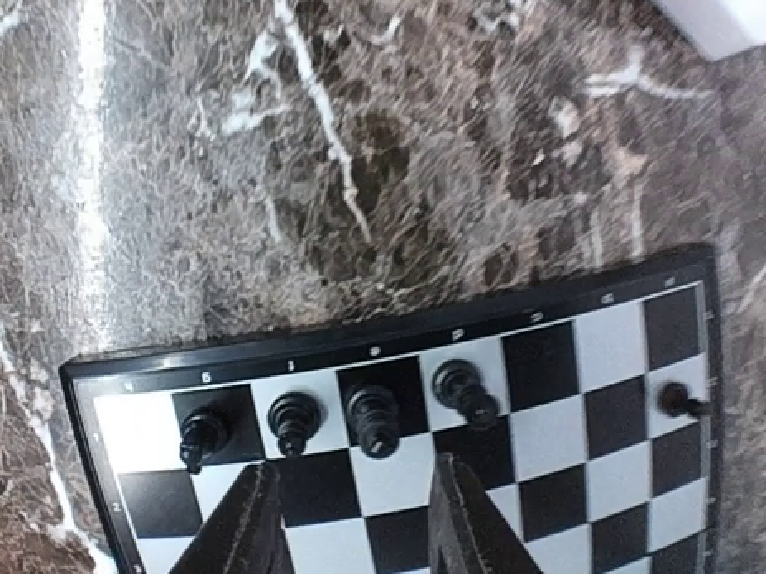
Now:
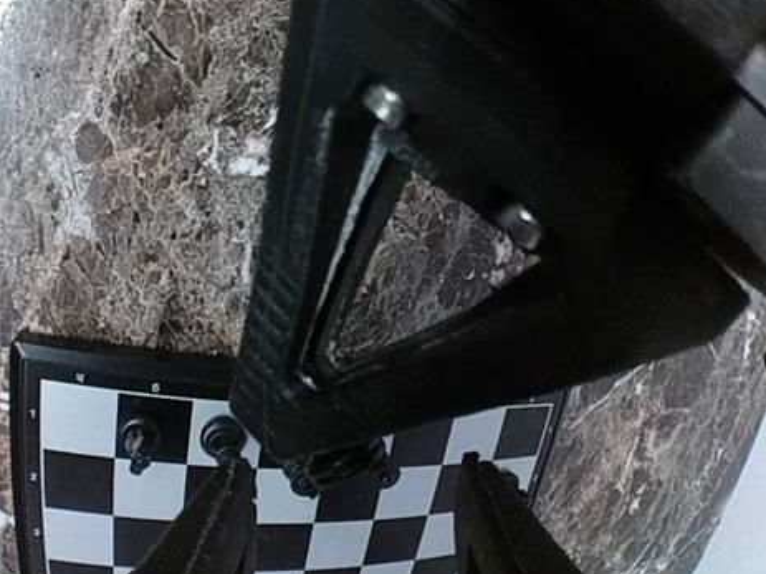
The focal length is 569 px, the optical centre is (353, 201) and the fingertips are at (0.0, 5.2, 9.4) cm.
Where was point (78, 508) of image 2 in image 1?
[169, 534]
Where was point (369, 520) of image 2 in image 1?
[511, 484]
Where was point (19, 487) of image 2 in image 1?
[107, 522]
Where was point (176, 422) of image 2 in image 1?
[239, 412]
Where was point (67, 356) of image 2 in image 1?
[112, 368]
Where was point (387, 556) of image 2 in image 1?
[552, 525]
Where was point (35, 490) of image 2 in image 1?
[122, 521]
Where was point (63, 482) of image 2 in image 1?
[147, 507]
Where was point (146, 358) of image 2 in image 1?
[193, 350]
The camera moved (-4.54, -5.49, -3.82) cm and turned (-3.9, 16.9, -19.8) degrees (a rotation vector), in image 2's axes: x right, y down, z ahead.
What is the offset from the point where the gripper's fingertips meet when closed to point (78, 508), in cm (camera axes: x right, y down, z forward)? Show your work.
In image 1: (169, 534)
Lens distortion: significant, but it mostly cancels in the depth
Corrected for the turn = (169, 534) rotated by (3.9, -16.9, 19.8) degrees = (-148, 417)
Disparity in x = -148 - 78 = -226 px
Pixels from centre = -148 - 353 = -501 px
Depth = (focal length * move right - pixels from centre * move ahead) / disparity = (569 * (-4.54) - (-501) * (-3.82)) / (-226) = (-2583.26 - 1913.82) / (-226) = -4497.08 / (-226) = 19.9 cm
Right of the camera ~ -11.7 cm
Down from the camera ~ 13.1 cm
From the fingertips = (right, down, depth) - fingertips = (-11.7, 13.1, 19.9) - (0.0, 5.2, 9.4) = (-11.7, 7.9, 10.5) cm
If I closed now, would that point be between the fingertips? no
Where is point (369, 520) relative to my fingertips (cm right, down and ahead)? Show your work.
In image 1: (511, 484)
Lens distortion: significant, but it mostly cancels in the depth
Corrected for the turn = (511, 484) rotated by (3.9, -16.9, 19.8) degrees = (247, 441)
Disparity in x = 247 - 369 = -122 px
Pixels from centre = 247 - 353 = -106 px
Depth = (focal length * move right - pixels from centre * move ahead) / disparity = (569 * (-4.54) - (-106) * (-3.82)) / (-122) = (-2583.26 - 404.92) / (-122) = -2988.18 / (-122) = 24.5 cm
Right of the camera ~ 0.8 cm
Down from the camera ~ 15.4 cm
From the fingertips = (right, down, depth) - fingertips = (0.8, 15.4, 24.5) - (0.0, 5.2, 9.4) = (0.8, 10.2, 15.1) cm
If I closed now, would that point be between the fingertips? no
